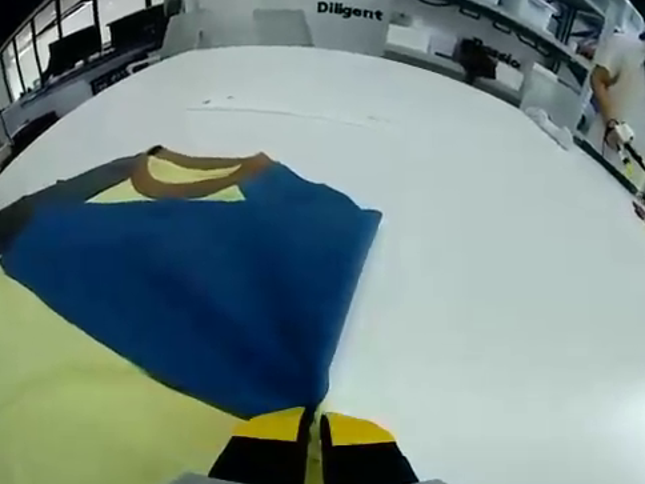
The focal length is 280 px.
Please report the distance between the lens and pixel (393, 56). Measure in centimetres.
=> Pixel (393, 56) sits about 151.8 cm away.
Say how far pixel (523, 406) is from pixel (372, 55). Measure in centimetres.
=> Straight line: 252.7 cm.
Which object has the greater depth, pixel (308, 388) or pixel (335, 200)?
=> Farther: pixel (335, 200)
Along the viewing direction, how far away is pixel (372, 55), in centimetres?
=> Somewhere near 197.2 cm.
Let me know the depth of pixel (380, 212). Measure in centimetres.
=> 19.3 cm or so.
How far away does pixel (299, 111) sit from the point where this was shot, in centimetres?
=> Depth: 32.8 cm.
